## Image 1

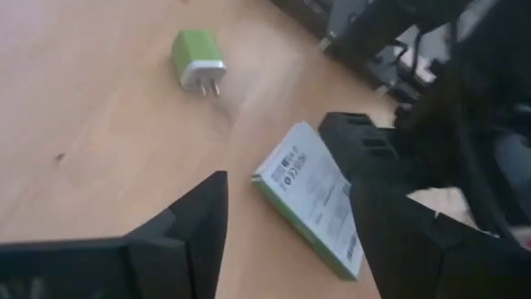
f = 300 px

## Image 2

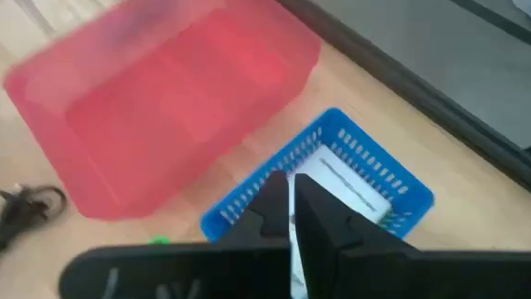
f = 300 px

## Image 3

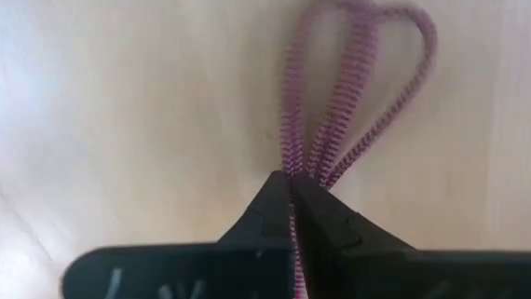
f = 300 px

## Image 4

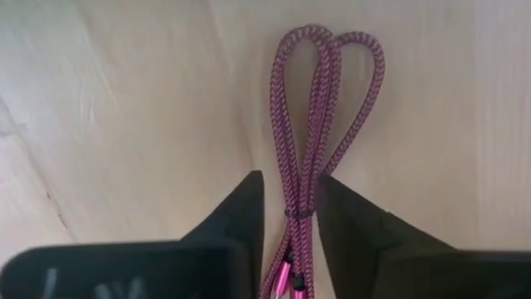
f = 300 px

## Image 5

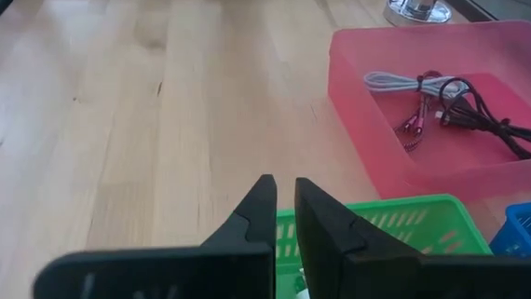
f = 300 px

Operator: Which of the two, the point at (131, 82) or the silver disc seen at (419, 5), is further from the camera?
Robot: the silver disc seen at (419, 5)
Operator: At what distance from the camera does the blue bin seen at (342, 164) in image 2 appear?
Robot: 29 cm
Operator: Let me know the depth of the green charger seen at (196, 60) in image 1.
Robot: 23 cm
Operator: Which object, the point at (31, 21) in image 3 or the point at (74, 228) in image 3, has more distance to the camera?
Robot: the point at (74, 228) in image 3
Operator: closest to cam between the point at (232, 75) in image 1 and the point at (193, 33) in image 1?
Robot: the point at (193, 33) in image 1
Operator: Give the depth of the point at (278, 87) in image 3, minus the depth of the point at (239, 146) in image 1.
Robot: -15 cm
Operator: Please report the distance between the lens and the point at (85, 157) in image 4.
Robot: 13 cm
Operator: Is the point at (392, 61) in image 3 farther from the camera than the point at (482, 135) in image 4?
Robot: nope
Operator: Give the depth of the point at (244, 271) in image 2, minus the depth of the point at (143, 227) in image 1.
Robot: -3 cm
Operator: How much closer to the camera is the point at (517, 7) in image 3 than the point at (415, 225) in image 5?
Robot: 12 cm
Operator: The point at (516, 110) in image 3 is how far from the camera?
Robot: 10 cm
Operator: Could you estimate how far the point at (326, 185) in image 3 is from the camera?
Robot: 11 cm
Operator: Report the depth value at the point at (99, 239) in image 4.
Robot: 14 cm
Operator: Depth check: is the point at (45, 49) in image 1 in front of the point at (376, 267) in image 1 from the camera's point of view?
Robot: nope
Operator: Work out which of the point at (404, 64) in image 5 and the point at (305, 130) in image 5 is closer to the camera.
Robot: the point at (305, 130) in image 5
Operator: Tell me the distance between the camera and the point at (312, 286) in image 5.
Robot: 9 cm
